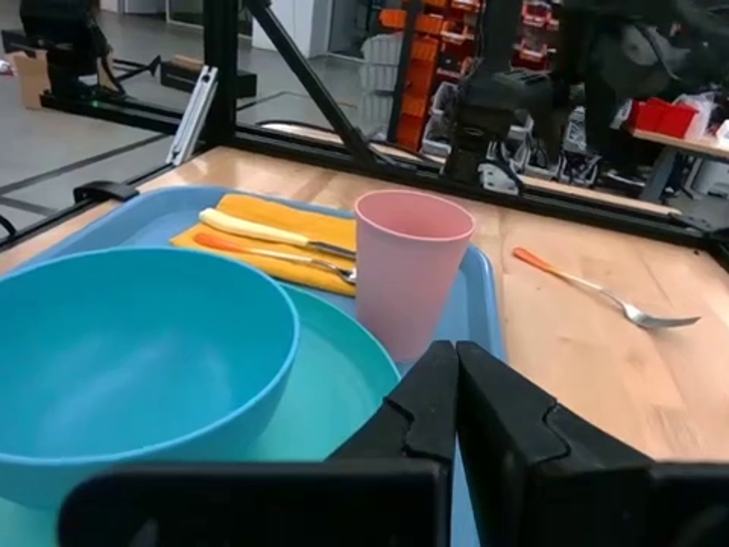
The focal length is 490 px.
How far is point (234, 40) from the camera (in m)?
0.654
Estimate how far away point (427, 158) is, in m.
0.772
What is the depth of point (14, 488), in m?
0.165
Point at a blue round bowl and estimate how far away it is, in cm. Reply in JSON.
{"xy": [108, 362], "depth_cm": 27.0}
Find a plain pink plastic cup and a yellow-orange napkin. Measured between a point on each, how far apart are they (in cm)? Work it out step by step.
Plain pink plastic cup: pixel (436, 225), depth ≈ 34.8 cm
Yellow-orange napkin: pixel (325, 228), depth ≈ 49.5 cm
Gap across the image ≈ 10.2 cm
Depth gap = 49.5 − 34.8 = 14.7 cm
Distance = √(gap across the image² + depth gap²) = √(10.2² + 14.7²) = 17.9 cm
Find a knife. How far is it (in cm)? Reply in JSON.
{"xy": [230, 225], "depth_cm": 46.3}
